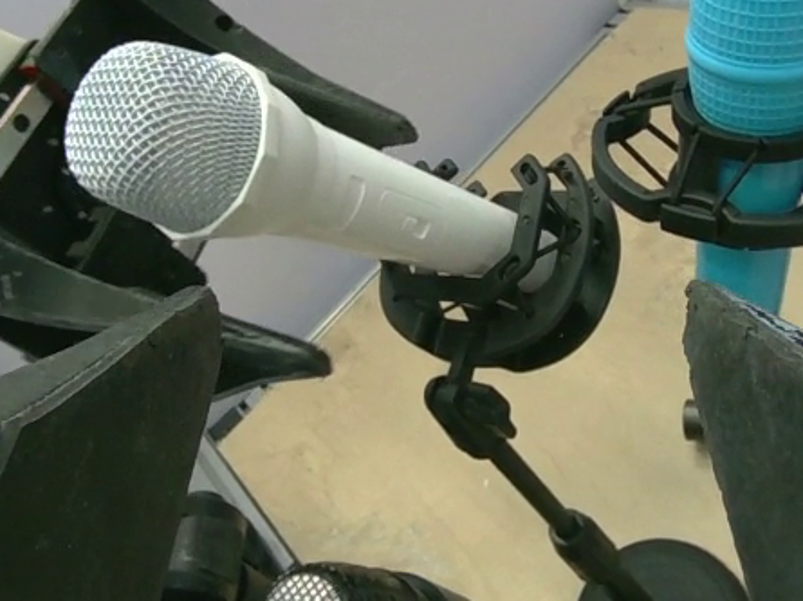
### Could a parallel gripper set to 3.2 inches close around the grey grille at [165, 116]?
yes

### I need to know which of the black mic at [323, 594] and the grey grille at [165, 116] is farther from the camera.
black mic

